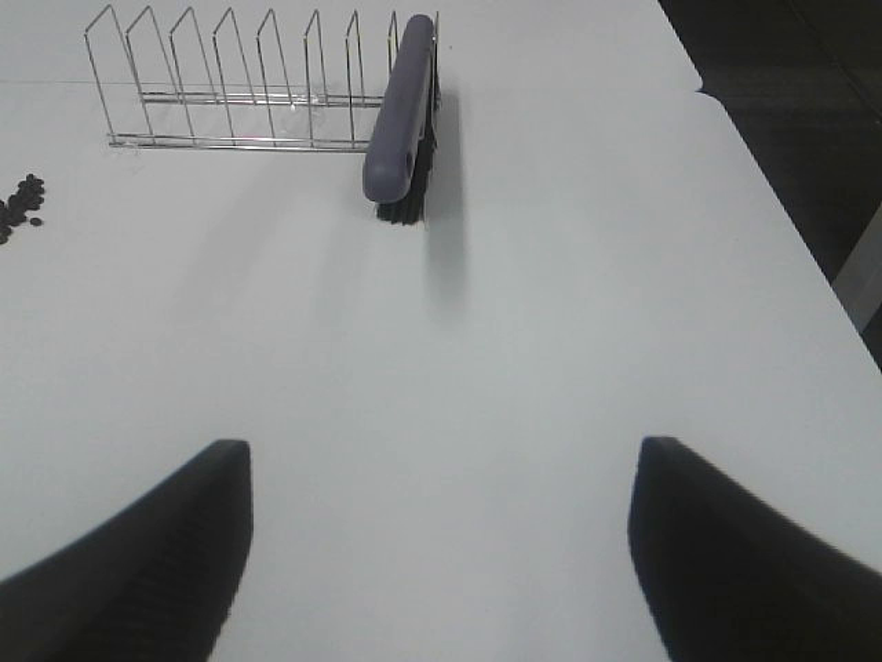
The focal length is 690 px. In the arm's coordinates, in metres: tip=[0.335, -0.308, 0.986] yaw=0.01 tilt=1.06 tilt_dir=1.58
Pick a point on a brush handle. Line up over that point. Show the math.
Brush handle: at (390, 159)
Spot straight below the gripper: below the image
Gap right in the image ≈ -0.025 m
Gap up in the image ≈ 0.281 m
Image right, in the arm's axes = (cos(yaw), sin(yaw)) = (cos(0.01), sin(0.01)) = (1.000, 0.010)
Image up, in the arm's axes = (-sin(yaw), cos(yaw)) = (-0.010, 1.000)
Move = gap right × image right + gap up × image up = -0.025 × (1.000, 0.010) + 0.281 × (-0.010, 1.000) = (-0.028, 0.281) m
Target = tip + move = (0.335, -0.308) + (-0.028, 0.281) = (0.307, -0.027) m
Length of the move = √((-0.028)² + 0.281²) = 0.282 m
Lined up already (within 0.02 m)? 0.282 ≥ 0.02, so no
